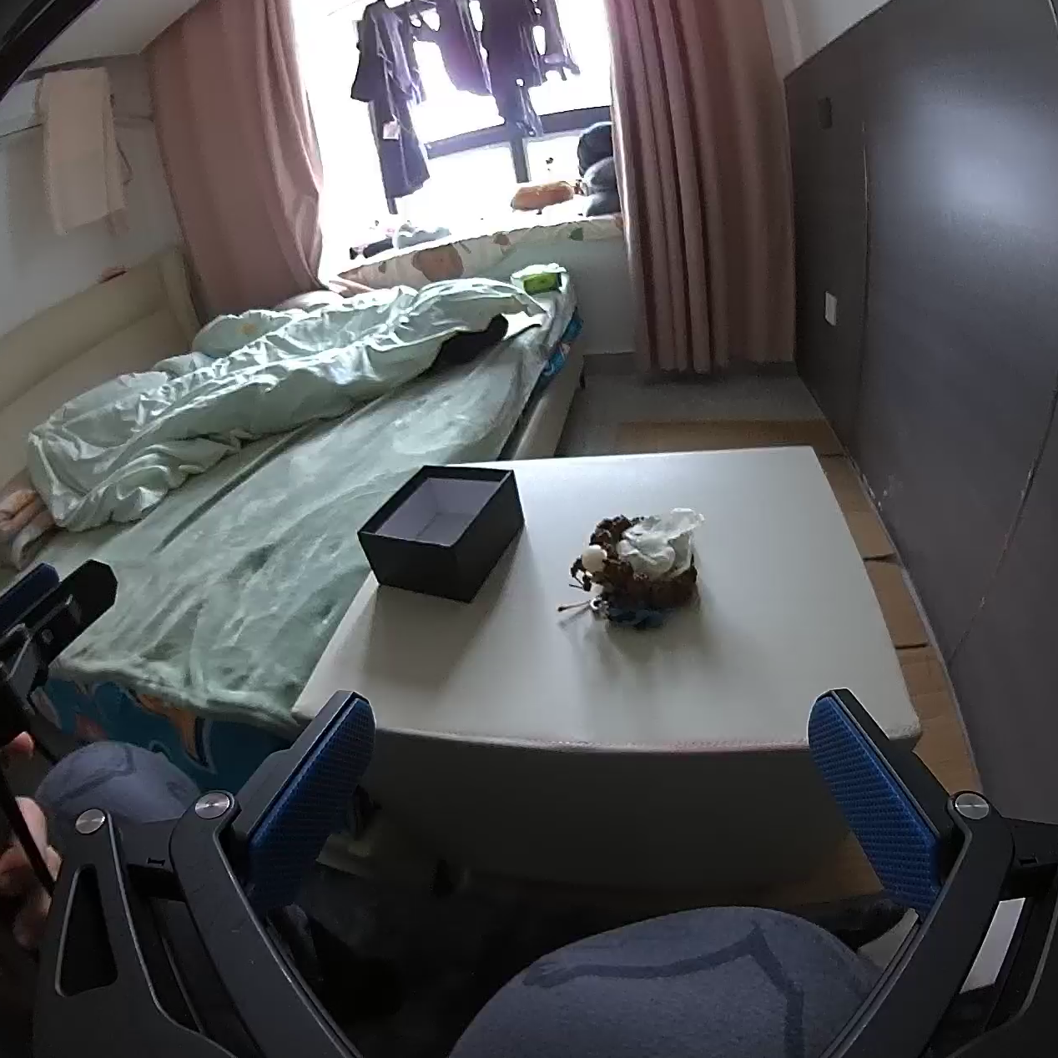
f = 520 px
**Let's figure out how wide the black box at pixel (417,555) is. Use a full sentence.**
The black box at pixel (417,555) is roughly 13.4 cm across.

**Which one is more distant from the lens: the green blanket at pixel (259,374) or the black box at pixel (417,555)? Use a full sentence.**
Of the green blanket at pixel (259,374) and the black box at pixel (417,555), the one sitting further away is the green blanket.

